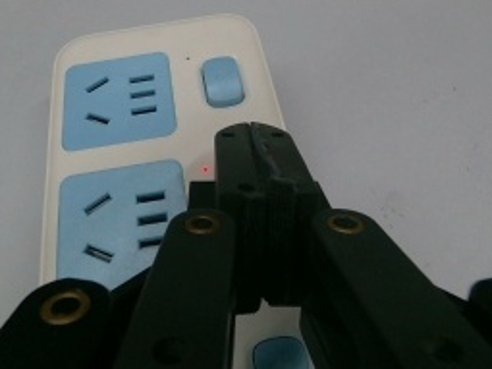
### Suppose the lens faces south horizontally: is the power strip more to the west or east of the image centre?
East.

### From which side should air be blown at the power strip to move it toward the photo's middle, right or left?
Left.

